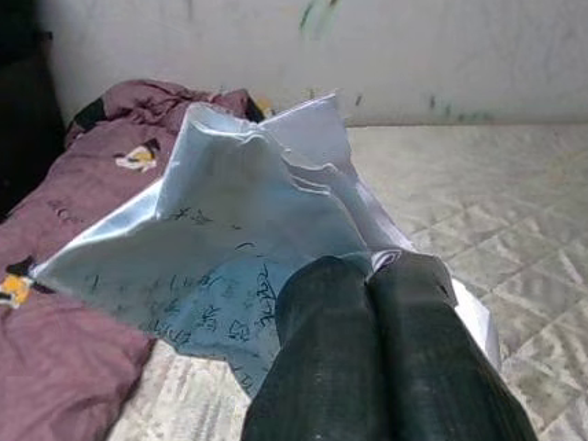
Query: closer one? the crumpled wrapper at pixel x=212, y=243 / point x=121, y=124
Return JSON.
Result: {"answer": "crumpled wrapper at pixel x=212, y=243"}
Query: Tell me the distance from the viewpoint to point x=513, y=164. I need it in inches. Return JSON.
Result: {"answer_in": 44.3}
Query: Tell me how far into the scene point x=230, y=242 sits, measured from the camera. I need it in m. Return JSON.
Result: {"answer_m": 0.104}
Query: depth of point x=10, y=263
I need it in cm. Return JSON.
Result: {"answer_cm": 89.3}
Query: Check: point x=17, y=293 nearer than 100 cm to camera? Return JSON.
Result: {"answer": true}
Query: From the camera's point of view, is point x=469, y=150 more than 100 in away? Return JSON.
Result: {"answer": false}
